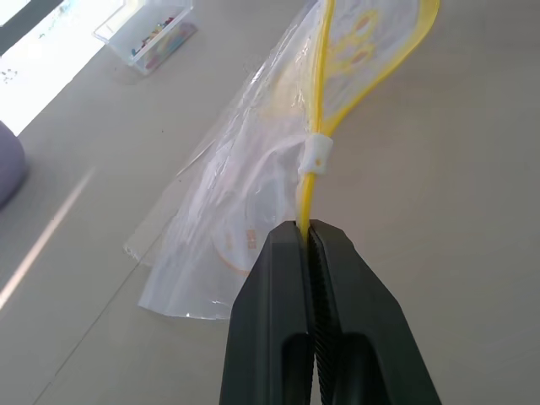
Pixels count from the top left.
**Where along the depth axis is pixel (250, 283), counting from the camera?
1: 7.1 cm
2: 3.5 cm
3: 1.7 cm
4: 0.8 cm**
1: 7.1 cm

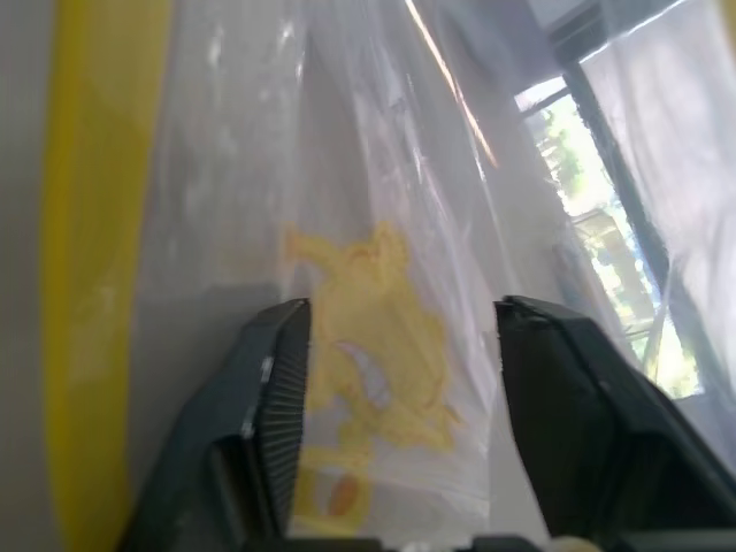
**Where along the depth axis is pixel (297, 242), counting from the camera?
1: 1.4 cm
2: 5.7 cm
3: 11.5 cm
4: 2.8 cm**
3: 11.5 cm

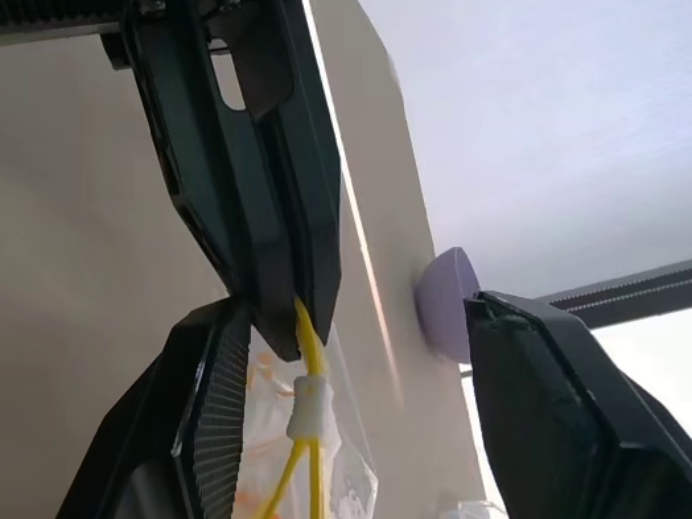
**Where along the depth axis is pixel (107, 457), counting from the camera?
1: 10.3 cm
2: 17.6 cm
3: 3.5 cm
4: 6.0 cm**
4: 6.0 cm

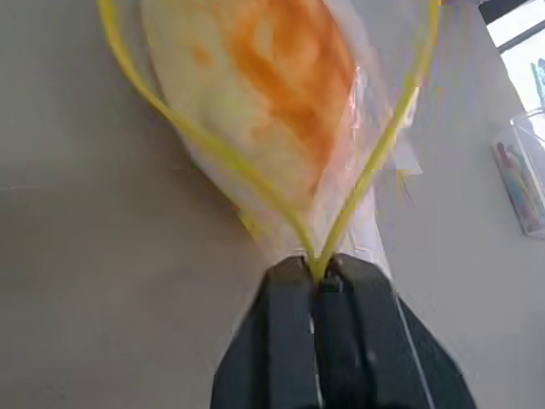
**Where along the depth axis is pixel (290, 112), counting from the camera?
1: 12.8 cm
2: 3.8 cm
3: 7.0 cm
4: 23.5 cm**
1: 12.8 cm

